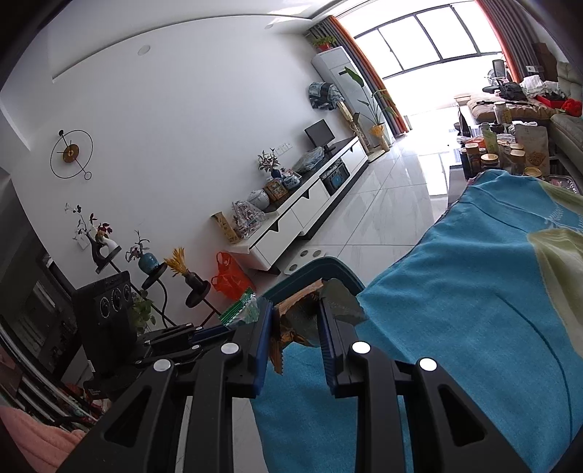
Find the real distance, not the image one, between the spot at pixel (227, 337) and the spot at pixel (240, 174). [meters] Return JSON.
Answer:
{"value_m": 1.89}
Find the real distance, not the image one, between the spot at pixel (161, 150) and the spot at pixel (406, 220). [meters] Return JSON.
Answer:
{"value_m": 1.90}
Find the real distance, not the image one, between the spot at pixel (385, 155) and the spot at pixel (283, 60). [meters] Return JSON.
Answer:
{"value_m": 1.85}
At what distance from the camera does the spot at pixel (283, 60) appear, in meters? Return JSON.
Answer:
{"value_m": 2.10}
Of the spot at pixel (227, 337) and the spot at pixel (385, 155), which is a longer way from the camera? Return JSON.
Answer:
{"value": "spot at pixel (385, 155)"}
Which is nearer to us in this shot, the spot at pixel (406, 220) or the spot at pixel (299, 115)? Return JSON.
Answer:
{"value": "spot at pixel (406, 220)"}
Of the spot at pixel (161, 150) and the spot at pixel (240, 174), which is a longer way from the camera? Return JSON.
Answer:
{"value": "spot at pixel (240, 174)"}
